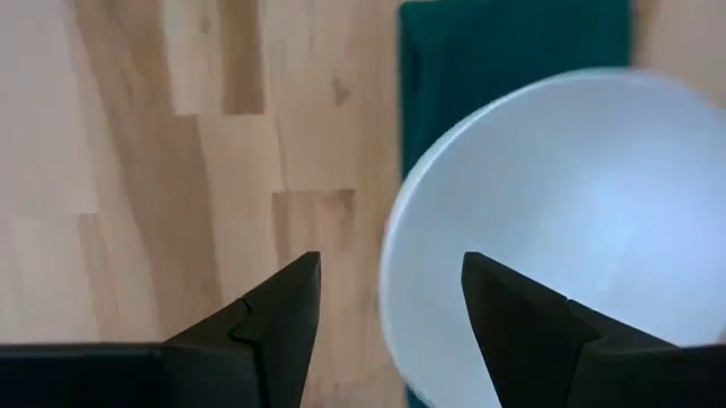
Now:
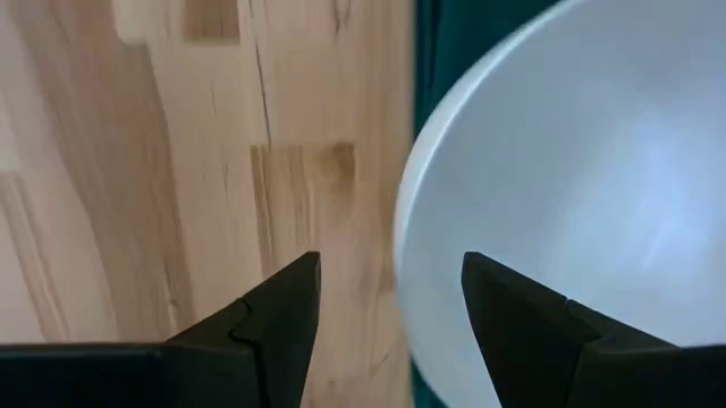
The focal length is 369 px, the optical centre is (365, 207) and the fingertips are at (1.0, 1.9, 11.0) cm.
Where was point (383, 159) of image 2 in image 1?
[378, 201]
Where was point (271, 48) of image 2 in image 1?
[288, 118]
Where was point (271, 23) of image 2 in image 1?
[289, 100]
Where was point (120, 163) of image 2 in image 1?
[171, 206]
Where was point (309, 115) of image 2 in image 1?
[318, 168]
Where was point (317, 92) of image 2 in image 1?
[324, 151]
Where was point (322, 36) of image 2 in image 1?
[327, 108]
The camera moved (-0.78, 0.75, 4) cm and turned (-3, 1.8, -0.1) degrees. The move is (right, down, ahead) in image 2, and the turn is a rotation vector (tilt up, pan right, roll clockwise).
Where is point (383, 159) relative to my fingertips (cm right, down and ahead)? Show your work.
Same point in image 1: (378, 201)
Lens distortion: small
Corrected for the turn = (378, 201) rotated by (3, -1.8, 0.1) degrees = (366, 182)
Disparity in y = 182 - 159 = 23 px
Pixels from centre = 182 - 207 = -25 px
Depth = (focal length · move down - pixels from centre · move ahead) / disparity = (369 · 0.75 - (-25) · 4) / 23 = (276.75 - (-100)) / 23 = 376.75 / 23 = 16.4 cm
Right of the camera = (x - centre x) · depth / focal length = (383 - 365) · 16.4 / 369 = 0.8 cm
Down from the camera = (y - centre y) · depth / focal length = (159 - 207) · 16.4 / 369 = -2.1 cm
Offset = (right, down, depth) - fingertips = (0.8, -2.1, 16.4) - (1.0, 1.9, 11.0) = (-0.2, -4.0, 5.4) cm
Would closing now pinch that exact spot? no
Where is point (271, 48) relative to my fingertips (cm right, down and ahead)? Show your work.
Same point in image 1: (288, 118)
Lens distortion: small
Corrected for the turn = (288, 118) rotated by (3, -1.8, 0.1) degrees = (275, 96)
Disparity in y = 96 - 48 = 48 px
Pixels from centre = 96 - 207 = -111 px
Depth = (focal length · move down - pixels from centre · move ahead) / disparity = (369 · 0.75 - (-111) · 4) / 48 = (276.75 - (-444)) / 48 = 720.75 / 48 = 15.0 cm
Right of the camera = (x - centre x) · depth / focal length = (271 - 365) · 15.0 / 369 = -3.8 cm
Down from the camera = (y - centre y) · depth / focal length = (48 - 207) · 15.0 / 369 = -6.5 cm
Offset = (right, down, depth) - fingertips = (-3.8, -6.5, 15.0) - (1.0, 1.9, 11.0) = (-4.8, -8.4, 4.0) cm
Would closing now pinch that exact spot? no
